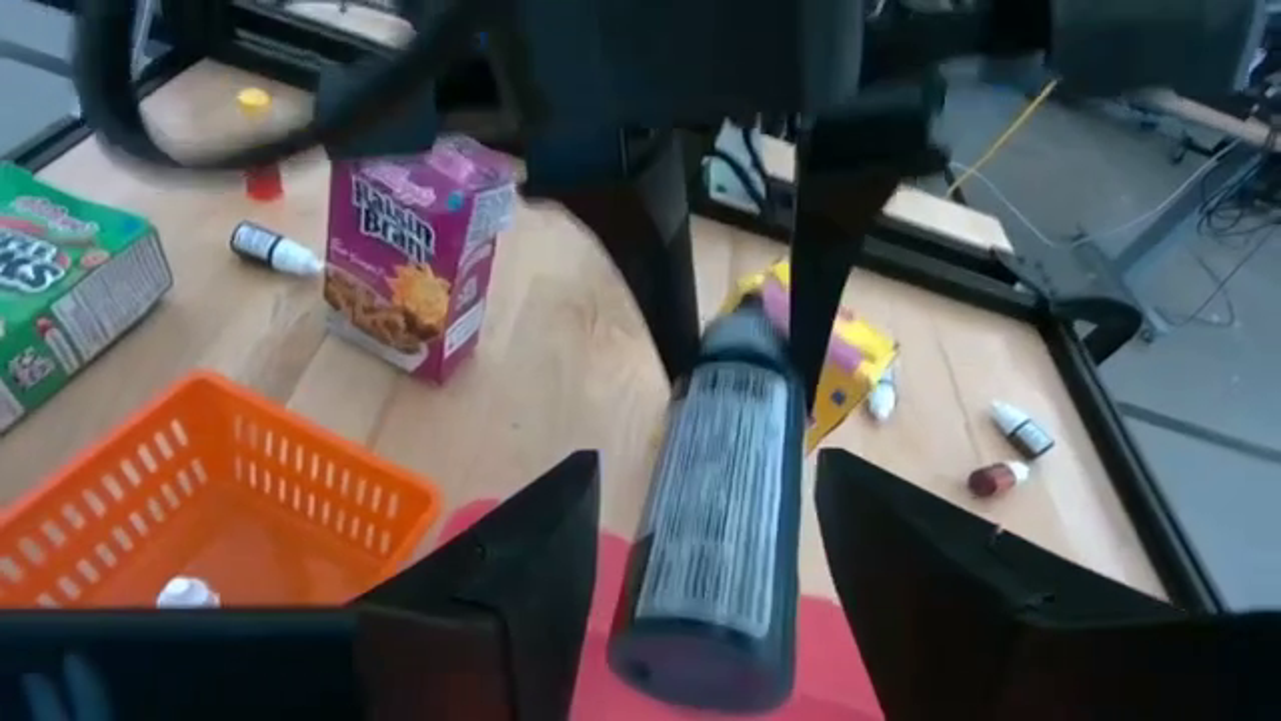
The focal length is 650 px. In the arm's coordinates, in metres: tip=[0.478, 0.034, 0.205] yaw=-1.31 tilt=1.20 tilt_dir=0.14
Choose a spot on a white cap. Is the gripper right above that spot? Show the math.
White cap: pixel (193, 589)
Spot straight below the gripper: (671, 534)
Error right in the image ≈ -0.122 m
Error up in the image ≈ 0.037 m (as if seen from straight overhead; perspective puts the point's pixel below the landing spot)
Image right, in the arm's axes = (cos(yaw), sin(yaw)) = (cos(-1.31), sin(-1.31)) = (0.258, -0.966)
Image up, in the arm's axes = (-sin(yaw), cos(yaw)) = (0.966, 0.258)
Move = error right × image right + error up × image up = -0.122 × (0.258, -0.966) + 0.037 × (0.966, 0.258) = (0.004, 0.127) m
Goal = tip + move = (0.478, 0.034) + (0.004, 0.127) = (0.482, 0.161) m
Length of the move = √(0.004² + 0.127²) = 0.127 m
Lined up (within 0.02 m)? 0.127 ≥ 0.02, so no
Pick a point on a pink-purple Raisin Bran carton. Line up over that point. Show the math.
Pink-purple Raisin Bran carton: pixel (421, 207)
Spot straight below the gripper: (671, 534)
Error right in the image ≈ -0.085 m
Error up in the image ≈ 0.173 m
Image right, in the arm's axes = (cos(yaw), sin(yaw)) = (cos(-1.31), sin(-1.31)) = (0.258, -0.966)
Image up, in the arm's axes = (-sin(yaw), cos(yaw)) = (0.966, 0.258)
Move = error right × image right + error up × image up = -0.085 × (0.258, -0.966) + 0.173 × (0.966, 0.258) = (0.145, 0.127) m
Goal = tip + move = (0.478, 0.034) + (0.145, 0.127) = (0.623, 0.161) m
Length of the move = √(0.145² + 0.127²) = 0.193 m
Lined up to begin with (within 0.02 m)? 0.193 ≥ 0.02, so no
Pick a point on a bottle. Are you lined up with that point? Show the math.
Bottle: pixel (705, 621)
Spot straight below the gripper: (671, 534)
Error right in the image ≈ 0.005 m
Error up in the image ≈ -0.017 m
Image right, in the arm's axes = (cos(yaw), sin(yaw)) = (cos(-1.31), sin(-1.31)) = (0.258, -0.966)
Image up, in the arm's axes = (-sin(yaw), cos(yaw)) = (0.966, 0.258)
Move = error right × image right + error up × image up = 0.005 × (0.258, -0.966) + (-0.017) × (0.966, 0.258) = (-0.015, -0.009) m
Goal = tip + move = (0.478, 0.034) + (-0.015, -0.009) = (0.463, 0.025) m
Length of the move = √((-0.015)² + (-0.009)²) = 0.017 m
Lined up (within 0.02 m)? 0.017 < 0.02, so yes
